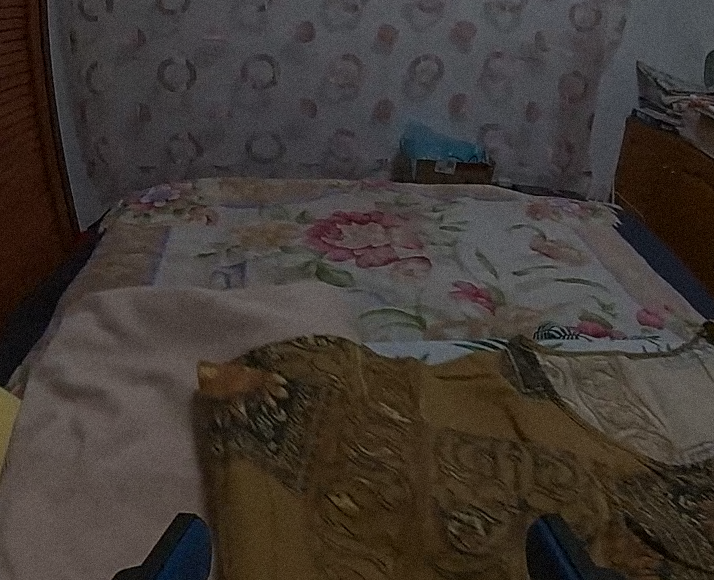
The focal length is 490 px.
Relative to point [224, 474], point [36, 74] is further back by 0.635 m.
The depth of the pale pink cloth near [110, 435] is 0.176 m.
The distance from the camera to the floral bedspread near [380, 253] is 0.996 m.
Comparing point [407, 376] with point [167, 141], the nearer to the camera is point [407, 376].
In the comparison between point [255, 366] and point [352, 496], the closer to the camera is point [352, 496].
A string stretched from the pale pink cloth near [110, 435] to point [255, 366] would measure 0.069 m.
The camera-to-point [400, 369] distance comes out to 0.236 m.
